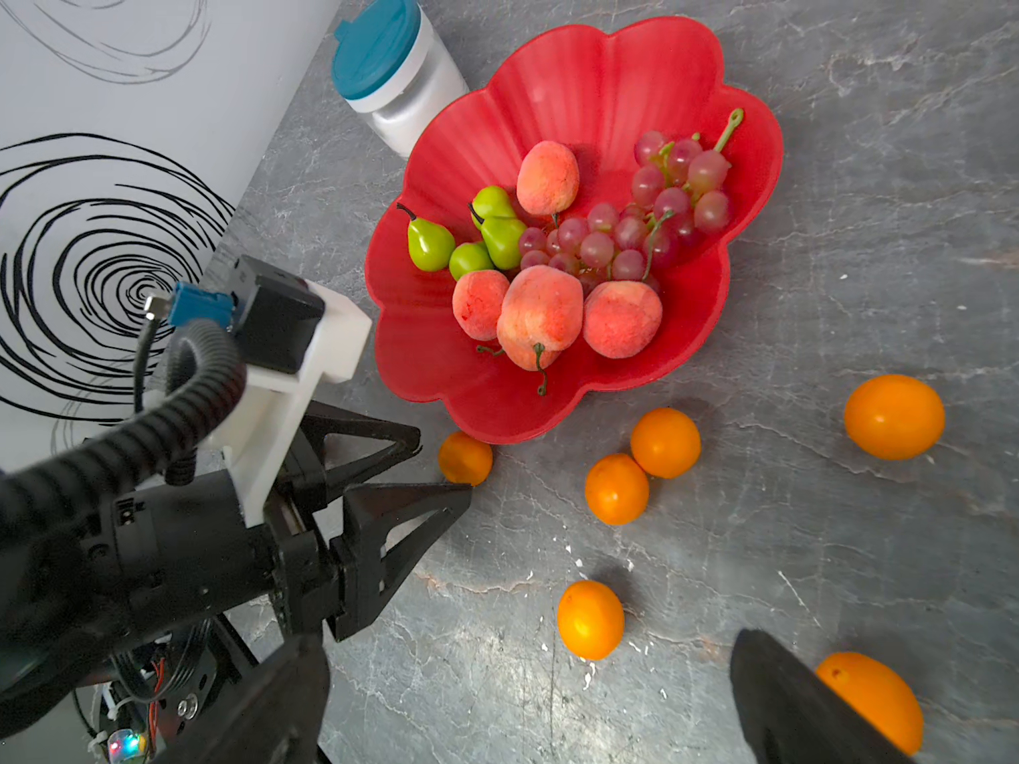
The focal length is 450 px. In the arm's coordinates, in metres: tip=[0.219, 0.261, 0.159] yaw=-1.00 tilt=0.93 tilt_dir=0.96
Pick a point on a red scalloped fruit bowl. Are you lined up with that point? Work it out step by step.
Red scalloped fruit bowl: pixel (593, 69)
Where the gripper would land if lowered straight down: (663, 612)
Gap right in the image: about 0.002 m
Gap up in the image: about 0.298 m
Image right, in the arm's axes = (cos(yaw), sin(yaw)) = (cos(-1.00), sin(-1.00)) = (0.540, -0.841)
Image up, in the arm's axes = (-sin(yaw), cos(yaw)) = (0.841, 0.540)
Move = gap right * image right + gap up * image up = 0.002 * (0.540, -0.841) + 0.298 * (0.841, 0.540) = (0.252, 0.159) m
New position = tip + move = (0.219, 0.261) + (0.252, 0.159) = (0.471, 0.420) m
Distance to move = sqrt(0.252^2 + 0.159^2) = 0.298 m
Lined up (within 0.02 m)? 0.298 >= 0.02, so no
